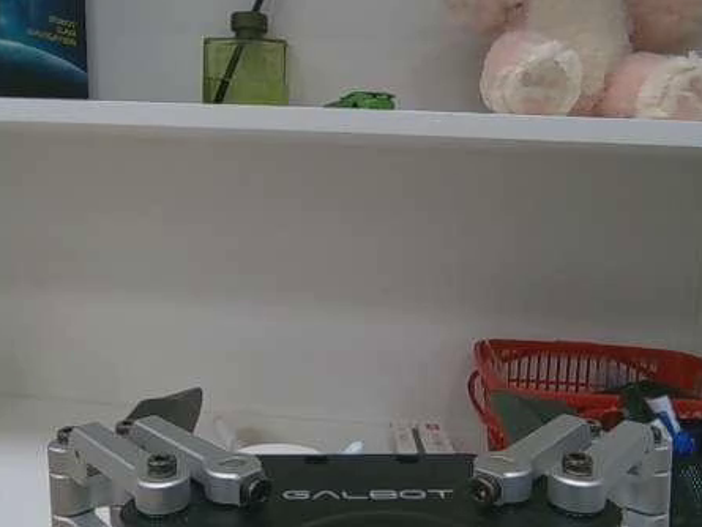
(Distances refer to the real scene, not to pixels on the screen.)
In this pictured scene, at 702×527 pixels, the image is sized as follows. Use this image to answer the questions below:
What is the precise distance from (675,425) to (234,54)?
0.54 m

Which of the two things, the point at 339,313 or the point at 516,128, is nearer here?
the point at 516,128

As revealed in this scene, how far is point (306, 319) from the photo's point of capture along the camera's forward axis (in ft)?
2.41

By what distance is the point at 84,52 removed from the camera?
68.2 centimetres

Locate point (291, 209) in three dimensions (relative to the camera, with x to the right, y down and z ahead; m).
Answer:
(-0.070, -0.063, 0.716)

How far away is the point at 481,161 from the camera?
0.70 m

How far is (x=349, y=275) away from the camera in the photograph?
0.73 m

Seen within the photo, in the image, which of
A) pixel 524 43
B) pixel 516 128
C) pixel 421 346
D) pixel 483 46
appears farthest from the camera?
pixel 421 346

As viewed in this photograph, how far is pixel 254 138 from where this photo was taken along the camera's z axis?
1.874 ft

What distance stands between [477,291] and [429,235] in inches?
3.31

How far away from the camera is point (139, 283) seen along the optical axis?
0.74 m

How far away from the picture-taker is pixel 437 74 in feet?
2.27

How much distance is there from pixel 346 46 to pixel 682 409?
1.602ft

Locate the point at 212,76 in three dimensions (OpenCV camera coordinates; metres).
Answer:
(-0.150, -0.201, 0.660)

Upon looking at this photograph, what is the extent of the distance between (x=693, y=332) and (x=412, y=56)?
0.45 m

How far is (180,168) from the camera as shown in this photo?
0.71 meters

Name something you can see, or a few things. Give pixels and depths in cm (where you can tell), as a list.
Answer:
- red basket (604, 373): 72.4 cm
- green toy car (362, 101)

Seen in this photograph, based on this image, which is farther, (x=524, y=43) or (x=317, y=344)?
(x=317, y=344)
